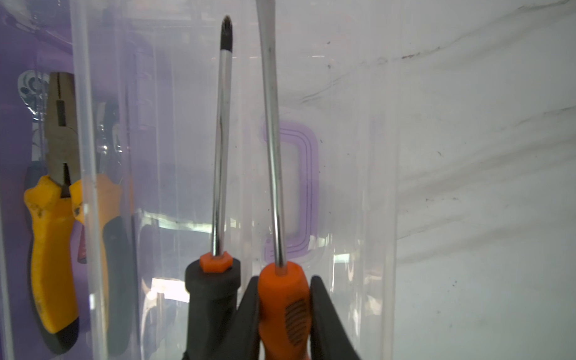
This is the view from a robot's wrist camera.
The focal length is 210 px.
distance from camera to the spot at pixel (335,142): 8 in
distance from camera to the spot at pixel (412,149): 8 in
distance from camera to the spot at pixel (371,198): 9 in
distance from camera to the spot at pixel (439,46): 8 in
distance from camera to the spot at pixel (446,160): 8 in
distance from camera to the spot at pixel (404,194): 9 in
